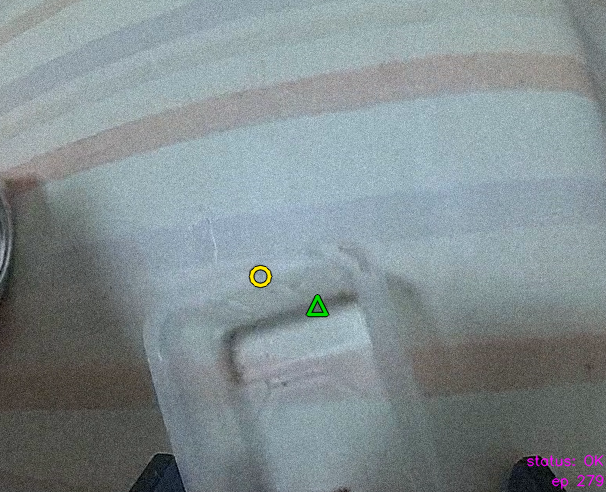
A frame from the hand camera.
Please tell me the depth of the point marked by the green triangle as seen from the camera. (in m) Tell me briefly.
It's about 0.130 metres away.

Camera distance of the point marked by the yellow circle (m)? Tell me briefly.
0.136 metres, roughly.

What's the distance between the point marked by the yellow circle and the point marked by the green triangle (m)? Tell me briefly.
Just about 0.018 metres.

